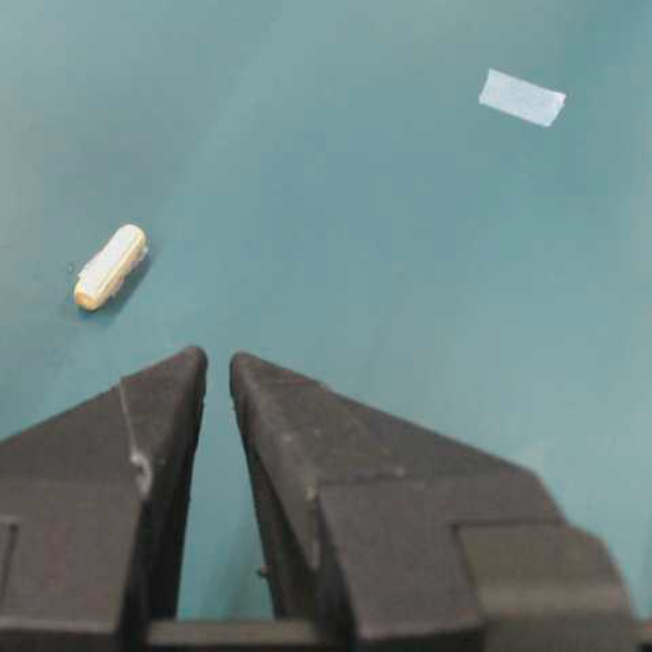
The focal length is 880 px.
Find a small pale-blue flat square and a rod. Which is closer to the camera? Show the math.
Small pale-blue flat square: at (523, 95), depth ≈ 30.3 cm
Rod: at (110, 266), depth ≈ 22.2 cm
Compare the depths: 22.2 < 30.3
Closer to the camera: rod
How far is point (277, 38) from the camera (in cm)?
29.1
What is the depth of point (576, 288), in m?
0.267
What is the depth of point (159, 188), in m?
0.249
